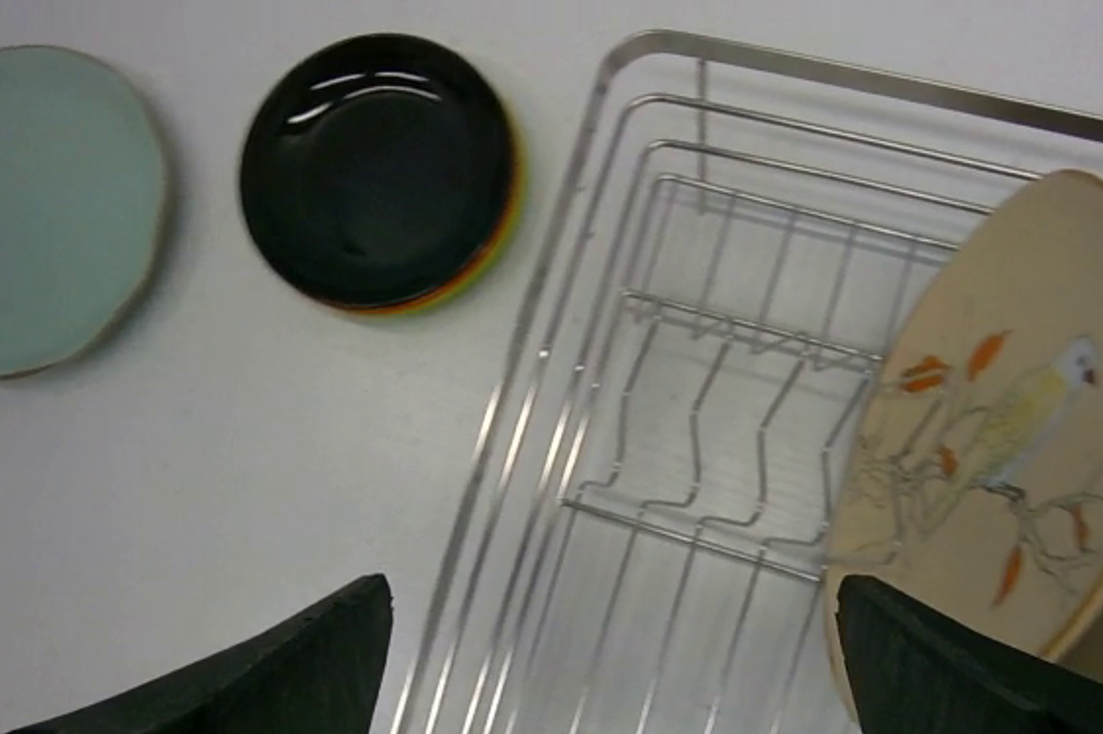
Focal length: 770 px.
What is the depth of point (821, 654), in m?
0.37
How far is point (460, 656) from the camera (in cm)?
39.9
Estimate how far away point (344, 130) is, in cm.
41.7
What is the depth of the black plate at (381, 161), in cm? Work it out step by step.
Physical size: about 15.0 cm
Edges: (242, 170), (517, 170)
Size in pixels = 517 - 242 = 275 px
Distance = focal length * physical size / size in pixels = 770 * 15.0 / 275 = 42.0 cm
